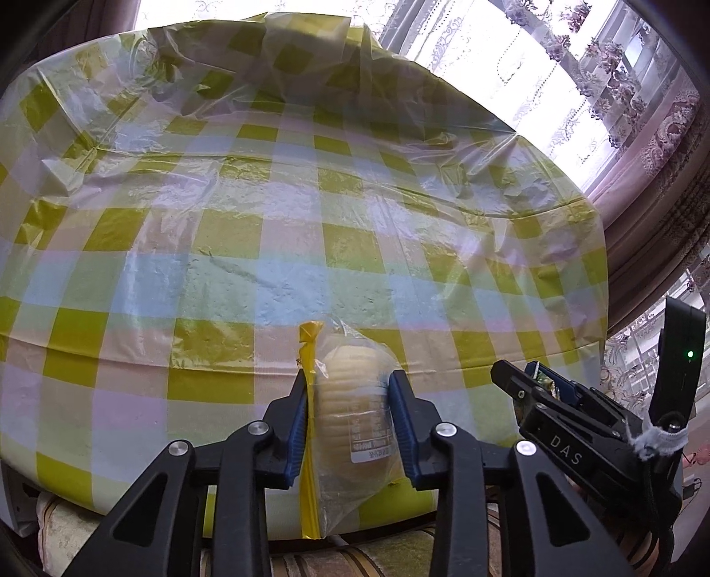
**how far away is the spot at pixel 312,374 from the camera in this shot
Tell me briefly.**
Close to 4.2 inches.

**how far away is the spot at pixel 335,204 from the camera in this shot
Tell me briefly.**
Close to 10.8 inches.

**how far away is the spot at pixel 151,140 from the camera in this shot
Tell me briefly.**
Close to 9.2 inches.

